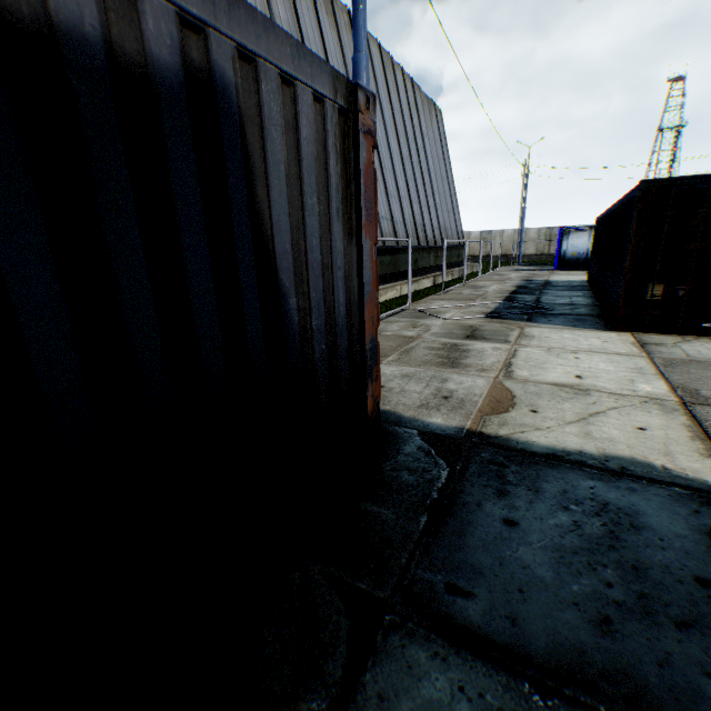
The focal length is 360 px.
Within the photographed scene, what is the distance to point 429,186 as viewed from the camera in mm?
21406

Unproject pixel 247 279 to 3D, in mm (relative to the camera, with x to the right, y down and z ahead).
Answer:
(-561, -394, 1842)

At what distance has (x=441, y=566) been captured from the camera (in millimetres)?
2207

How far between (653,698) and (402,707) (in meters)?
1.08

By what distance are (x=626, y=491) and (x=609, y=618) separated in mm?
1268

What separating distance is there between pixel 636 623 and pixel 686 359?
5.75 meters

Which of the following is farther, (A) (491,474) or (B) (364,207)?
(A) (491,474)

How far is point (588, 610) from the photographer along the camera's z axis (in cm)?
191

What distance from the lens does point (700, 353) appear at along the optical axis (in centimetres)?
605

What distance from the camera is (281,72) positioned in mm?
1899

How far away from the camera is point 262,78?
1789 millimetres

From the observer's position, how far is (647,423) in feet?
12.5

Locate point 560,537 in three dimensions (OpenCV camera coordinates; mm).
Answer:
(1377, 1220, 2389)

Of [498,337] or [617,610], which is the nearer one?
[617,610]

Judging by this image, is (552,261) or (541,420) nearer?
(541,420)

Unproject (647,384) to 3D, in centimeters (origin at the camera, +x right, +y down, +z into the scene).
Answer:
(397, 40, 484)

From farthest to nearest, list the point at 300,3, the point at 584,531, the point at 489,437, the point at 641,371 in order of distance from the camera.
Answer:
the point at 300,3
the point at 641,371
the point at 489,437
the point at 584,531

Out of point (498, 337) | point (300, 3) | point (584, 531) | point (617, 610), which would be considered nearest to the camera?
point (617, 610)

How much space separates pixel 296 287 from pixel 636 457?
11.1 ft

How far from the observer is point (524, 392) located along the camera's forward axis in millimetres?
4734

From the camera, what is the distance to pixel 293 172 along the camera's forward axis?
2.09 meters

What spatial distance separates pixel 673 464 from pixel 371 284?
3067 mm

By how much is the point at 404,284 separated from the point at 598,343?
9328mm
